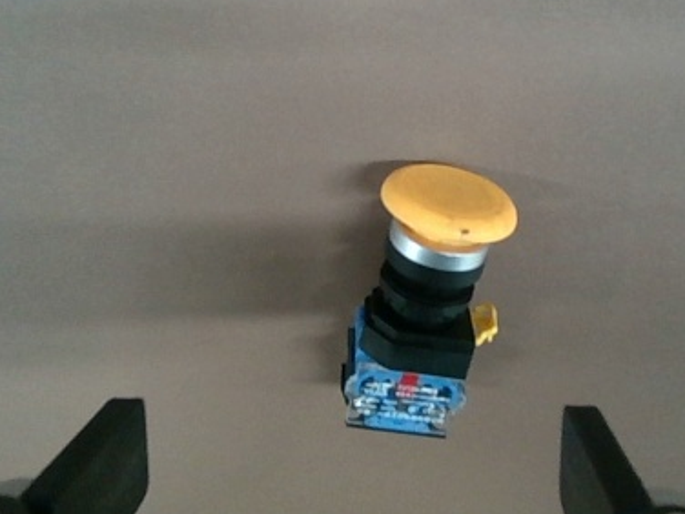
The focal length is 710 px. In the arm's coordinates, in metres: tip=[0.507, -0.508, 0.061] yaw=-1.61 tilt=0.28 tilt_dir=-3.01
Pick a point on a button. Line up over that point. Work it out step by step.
Button: pixel (425, 288)
Going straight down, the gripper lands at: (355, 333)
Error right in the image ≈ 0.020 m
Error up in the image ≈ 0.018 m
Image right, in the arm's axes = (cos(yaw), sin(yaw)) = (cos(-1.61), sin(-1.61)) = (-0.039, -0.999)
Image up, in the arm's axes = (-sin(yaw), cos(yaw)) = (0.999, -0.039)
Move = error right × image right + error up × image up = 0.020 × (-0.039, -0.999) + 0.018 × (0.999, -0.039) = (0.017, -0.021) m
Target = tip + move = (0.507, -0.508) + (0.017, -0.021) = (0.524, -0.529) m
Distance to move = √(0.017² + (-0.021)²) = 0.027 m
Lined up to begin with (within 0.02 m)? 0.027 ≥ 0.02, so no
